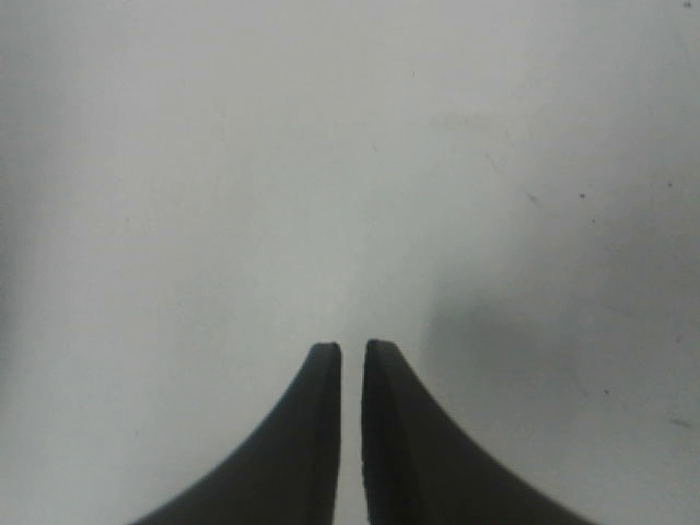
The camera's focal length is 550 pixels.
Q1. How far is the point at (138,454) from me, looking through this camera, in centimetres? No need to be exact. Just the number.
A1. 21

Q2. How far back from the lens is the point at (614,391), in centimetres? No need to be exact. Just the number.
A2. 18

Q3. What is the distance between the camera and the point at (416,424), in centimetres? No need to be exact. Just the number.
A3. 8

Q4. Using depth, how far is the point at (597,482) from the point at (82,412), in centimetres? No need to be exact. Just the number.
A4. 19

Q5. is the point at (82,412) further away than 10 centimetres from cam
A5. yes

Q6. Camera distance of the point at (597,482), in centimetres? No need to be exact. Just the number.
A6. 18

